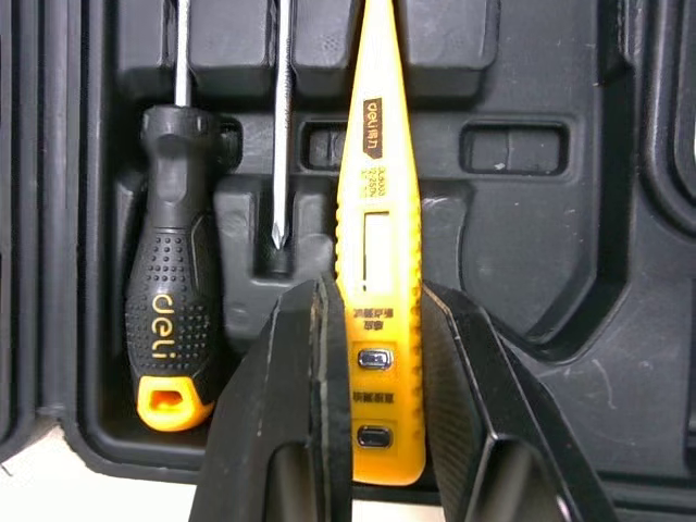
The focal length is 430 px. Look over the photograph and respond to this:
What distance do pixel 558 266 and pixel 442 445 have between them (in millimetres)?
60

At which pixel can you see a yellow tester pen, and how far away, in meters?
(370, 163), 0.095 meters

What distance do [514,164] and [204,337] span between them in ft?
0.29

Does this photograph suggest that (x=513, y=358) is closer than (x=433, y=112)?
Yes

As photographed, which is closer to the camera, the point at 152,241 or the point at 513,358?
the point at 513,358

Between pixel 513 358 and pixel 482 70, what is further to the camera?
pixel 482 70

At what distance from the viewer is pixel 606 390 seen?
103 mm

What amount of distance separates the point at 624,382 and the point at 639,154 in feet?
0.18

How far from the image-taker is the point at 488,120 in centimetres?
10.8

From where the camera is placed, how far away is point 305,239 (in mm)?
110

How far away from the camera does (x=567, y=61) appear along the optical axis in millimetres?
105

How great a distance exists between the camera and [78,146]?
0.10m

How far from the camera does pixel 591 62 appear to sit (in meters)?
0.10

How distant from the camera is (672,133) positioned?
93 mm

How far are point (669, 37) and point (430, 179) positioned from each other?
0.06 metres

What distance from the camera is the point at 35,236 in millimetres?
108

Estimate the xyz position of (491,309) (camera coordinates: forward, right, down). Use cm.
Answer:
(10.9, 3.6, 1.3)

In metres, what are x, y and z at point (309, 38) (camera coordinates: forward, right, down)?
(0.097, -0.009, -0.050)

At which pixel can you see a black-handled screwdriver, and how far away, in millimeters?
[175, 315], 102 millimeters
